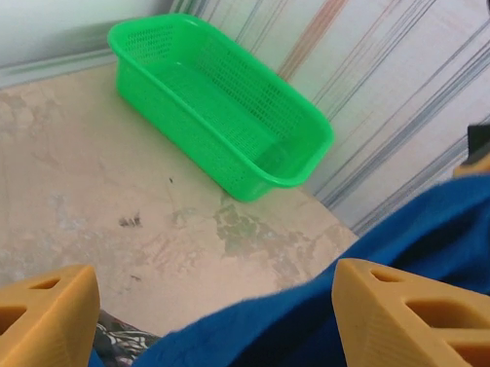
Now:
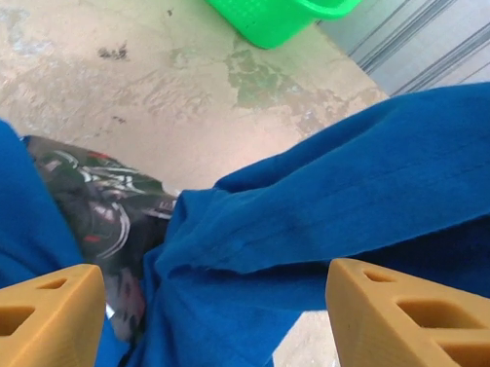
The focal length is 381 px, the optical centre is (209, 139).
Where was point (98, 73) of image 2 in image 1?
[120, 240]
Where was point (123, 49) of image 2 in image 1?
[137, 217]
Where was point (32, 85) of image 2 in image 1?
[73, 256]
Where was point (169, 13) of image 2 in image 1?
[171, 180]
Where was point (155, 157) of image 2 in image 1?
[163, 307]
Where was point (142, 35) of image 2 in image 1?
[151, 203]
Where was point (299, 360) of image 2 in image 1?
out of view
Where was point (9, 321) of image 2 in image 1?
on the gripper
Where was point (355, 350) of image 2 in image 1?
on the gripper
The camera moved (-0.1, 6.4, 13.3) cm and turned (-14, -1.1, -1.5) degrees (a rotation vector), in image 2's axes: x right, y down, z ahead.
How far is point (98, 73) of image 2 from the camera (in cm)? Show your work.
In image 1: (120, 240)
Lens distortion: small
With the camera's turn undone = (120, 240) rotated by (14, 1.1, 1.5) degrees = (129, 142)
Parallax in y = 142 - 73 = 69 px
Pixels from centre = 142 - 139 = 3 px
Depth = (focal length · move down - pixels from centre · move ahead) / parallax = (381 · 6.4 - 3 · 13.3) / 69 = (2438.4 - 39.9) / 69 = 2398.5 / 69 = 34.8 cm
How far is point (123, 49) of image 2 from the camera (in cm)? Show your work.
In image 1: (137, 217)
Lens distortion: small
With the camera's turn undone = (137, 217) rotated by (14, 1.1, 1.5) degrees = (145, 121)
Parallax in y = 121 - 49 = 72 px
Pixels from centre = 121 - 139 = -18 px
Depth = (focal length · move down - pixels from centre · move ahead) / parallax = (381 · 6.4 - (-18) · 13.3) / 72 = (2438.4 - (-239.4)) / 72 = 2677.8 / 72 = 37.2 cm
